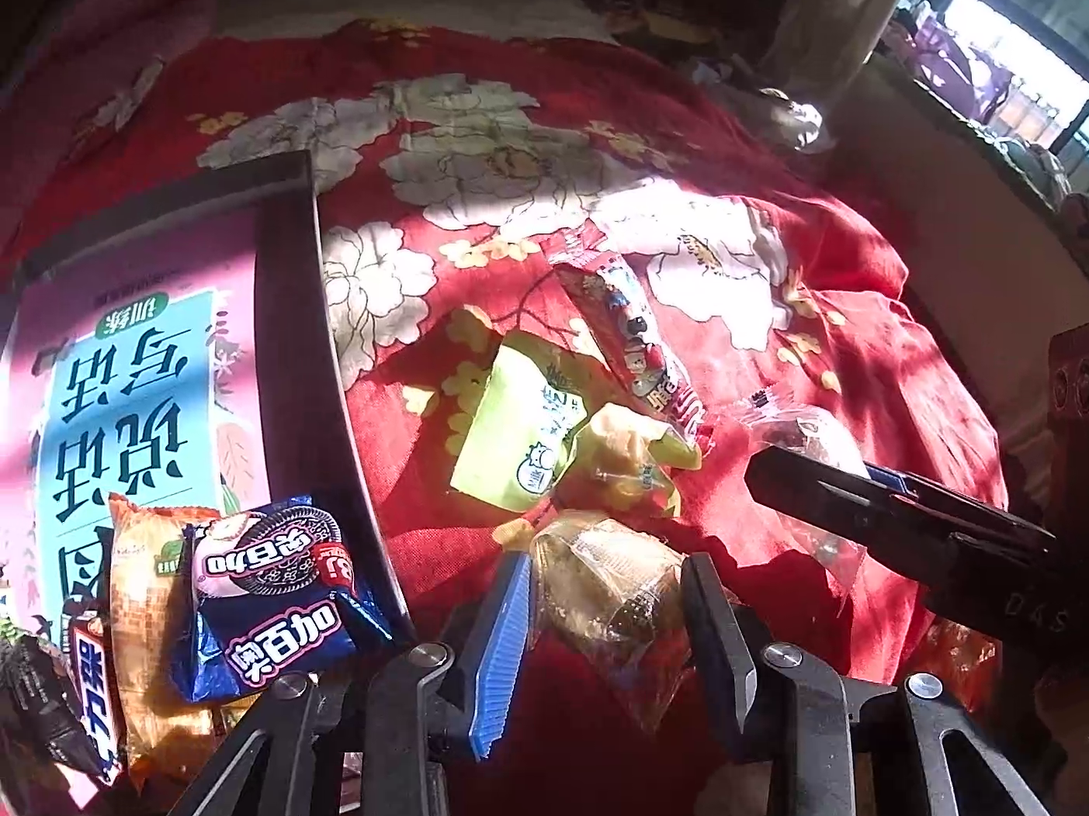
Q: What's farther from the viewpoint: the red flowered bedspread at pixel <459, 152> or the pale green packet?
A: red flowered bedspread
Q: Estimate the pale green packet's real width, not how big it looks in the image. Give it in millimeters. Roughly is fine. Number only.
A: 39
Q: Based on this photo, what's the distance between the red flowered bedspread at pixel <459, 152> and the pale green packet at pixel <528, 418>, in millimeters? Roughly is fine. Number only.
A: 221
